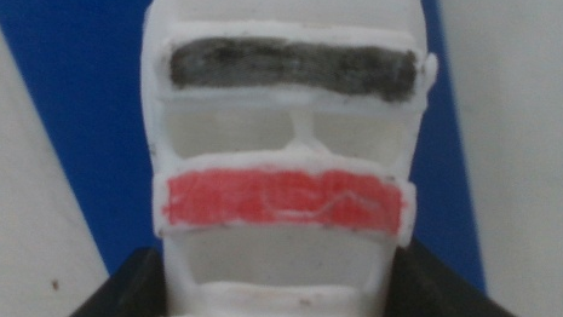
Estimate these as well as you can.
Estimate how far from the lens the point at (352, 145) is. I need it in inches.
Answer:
3.6 inches
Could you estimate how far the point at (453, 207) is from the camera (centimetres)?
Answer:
15.4 centimetres
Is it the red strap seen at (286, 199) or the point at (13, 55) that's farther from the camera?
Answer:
the point at (13, 55)
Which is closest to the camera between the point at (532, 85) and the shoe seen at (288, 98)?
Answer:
the shoe seen at (288, 98)
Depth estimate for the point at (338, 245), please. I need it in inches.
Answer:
3.5 inches
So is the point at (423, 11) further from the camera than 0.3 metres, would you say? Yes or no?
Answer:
no
